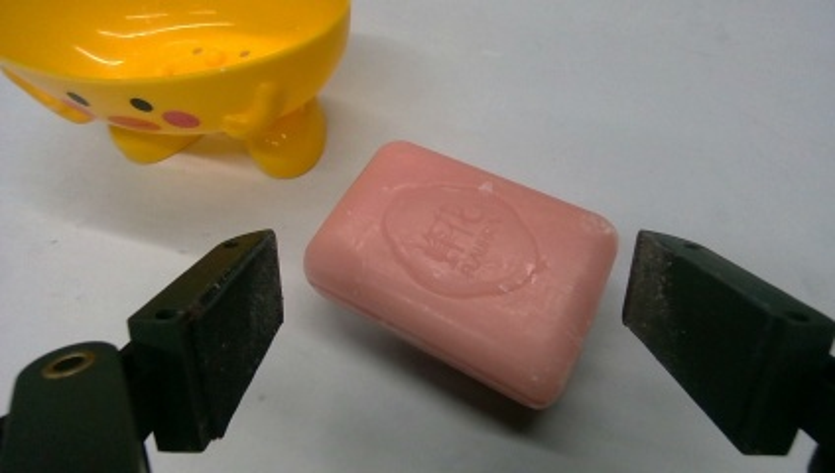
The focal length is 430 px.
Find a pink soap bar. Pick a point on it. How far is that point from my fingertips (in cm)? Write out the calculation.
Where the fingertips would meet: pixel (450, 261), depth ≈ 11.2 cm
Pink soap bar: pixel (453, 253), depth ≈ 11.4 cm
Forward = object depth − fingertip depth = 11.4 − 11.2 = 0.2 cm
Right of the fingertips ≈ 0.1 cm
Down from the fingertips ≈ -0.2 cm
Distance = √(forward² + right² + down²) = √(0.2² + 0.1² + (-0.2)²) = 0.3 cm
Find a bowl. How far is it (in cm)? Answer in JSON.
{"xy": [170, 46], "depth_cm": 16.5}
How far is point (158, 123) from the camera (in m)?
0.127
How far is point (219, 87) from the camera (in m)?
0.116
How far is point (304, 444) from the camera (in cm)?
12.1
